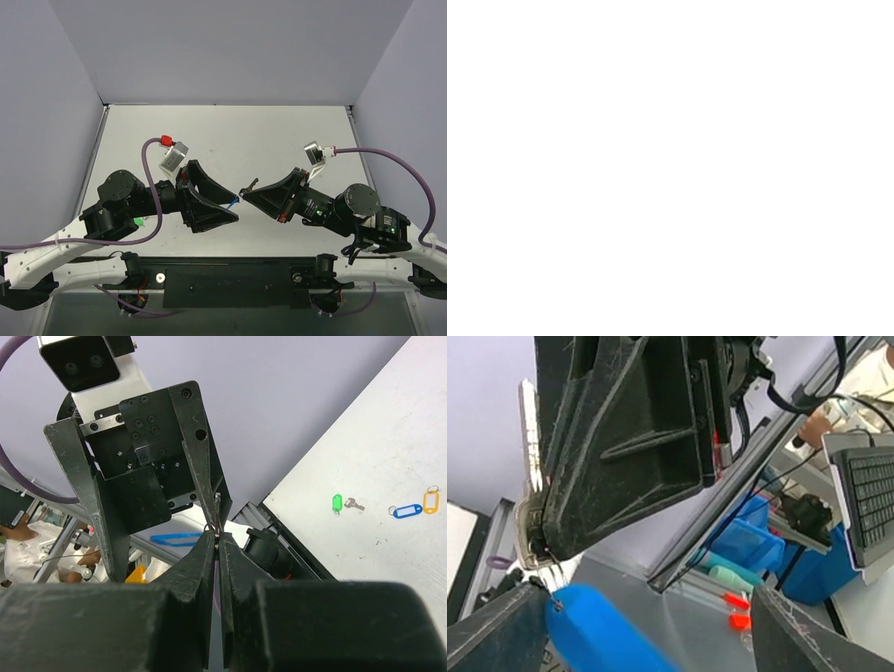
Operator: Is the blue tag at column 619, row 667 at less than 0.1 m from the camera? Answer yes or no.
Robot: No.
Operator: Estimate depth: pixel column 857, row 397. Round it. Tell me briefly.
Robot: Pixel column 857, row 397 sits about 0.68 m away.
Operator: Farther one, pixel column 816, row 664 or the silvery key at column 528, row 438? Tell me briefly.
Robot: Farther: the silvery key at column 528, row 438
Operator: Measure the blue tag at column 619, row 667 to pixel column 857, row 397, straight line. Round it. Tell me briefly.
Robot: ~0.63 m
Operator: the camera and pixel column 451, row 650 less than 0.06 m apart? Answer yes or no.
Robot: No.
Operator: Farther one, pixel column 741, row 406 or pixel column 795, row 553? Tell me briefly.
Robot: That would be pixel column 795, row 553.
